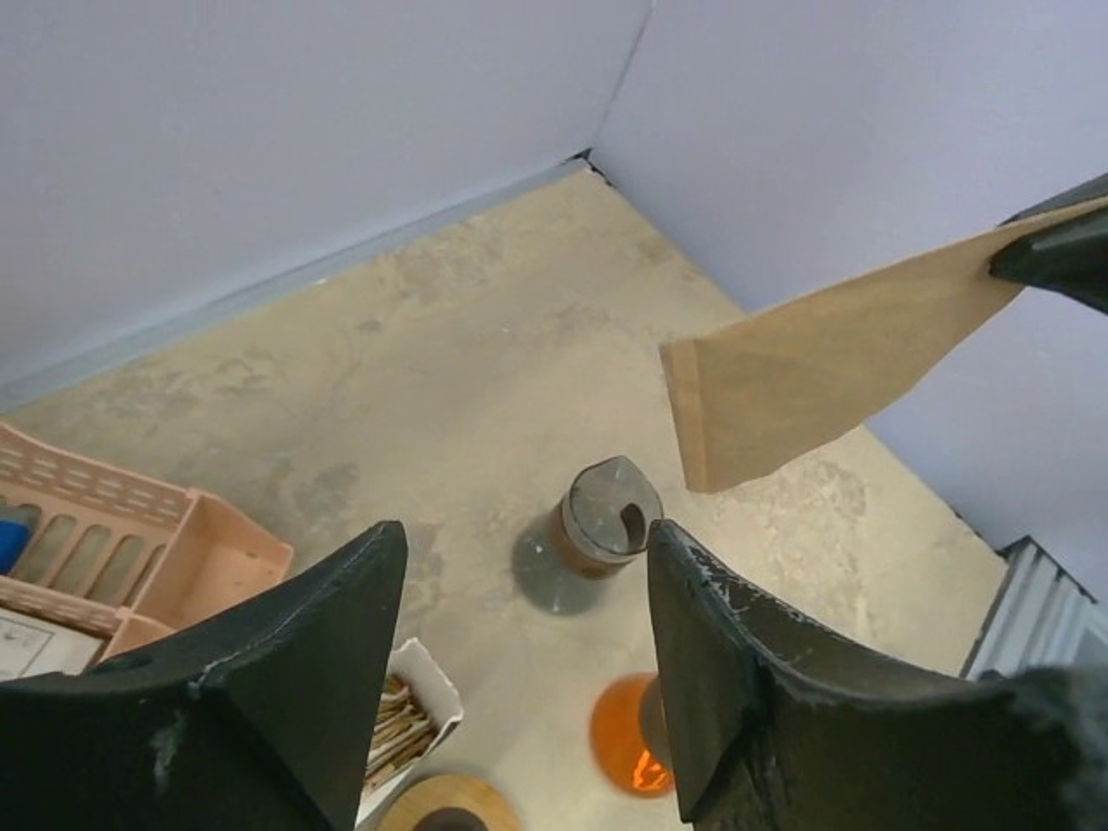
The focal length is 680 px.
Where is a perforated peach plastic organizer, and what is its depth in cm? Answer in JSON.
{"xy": [132, 558], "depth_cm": 47.5}
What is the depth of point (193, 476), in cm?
52.1
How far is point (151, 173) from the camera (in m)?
0.49
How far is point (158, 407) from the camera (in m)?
0.54
